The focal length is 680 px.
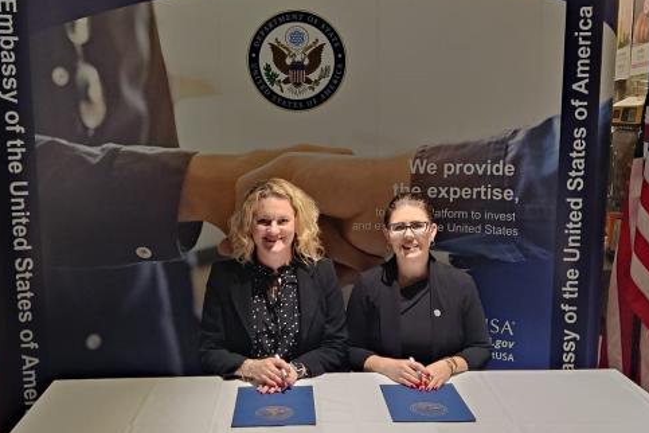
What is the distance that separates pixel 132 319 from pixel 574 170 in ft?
5.12

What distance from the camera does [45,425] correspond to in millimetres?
1940

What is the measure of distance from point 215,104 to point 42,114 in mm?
543

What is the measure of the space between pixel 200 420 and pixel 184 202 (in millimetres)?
696

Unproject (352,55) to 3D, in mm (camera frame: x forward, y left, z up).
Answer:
(2190, -92, 524)

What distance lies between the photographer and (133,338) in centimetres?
228

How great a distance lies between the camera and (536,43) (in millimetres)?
2200

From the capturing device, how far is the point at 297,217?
220 centimetres

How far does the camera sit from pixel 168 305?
2.27 m

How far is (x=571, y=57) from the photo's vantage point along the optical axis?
7.22ft

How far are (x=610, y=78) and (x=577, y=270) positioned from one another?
0.65 metres

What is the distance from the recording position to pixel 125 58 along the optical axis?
84.9 inches

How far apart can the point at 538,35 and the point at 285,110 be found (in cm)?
86

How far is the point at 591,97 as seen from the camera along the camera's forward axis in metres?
2.22

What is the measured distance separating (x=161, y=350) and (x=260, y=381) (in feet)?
1.25

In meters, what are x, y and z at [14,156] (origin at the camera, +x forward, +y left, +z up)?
(2.14, 0.98, 0.19)

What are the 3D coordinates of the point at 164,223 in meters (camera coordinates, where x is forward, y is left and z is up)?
(2.23, 0.53, -0.02)

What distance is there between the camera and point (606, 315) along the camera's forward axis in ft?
8.44
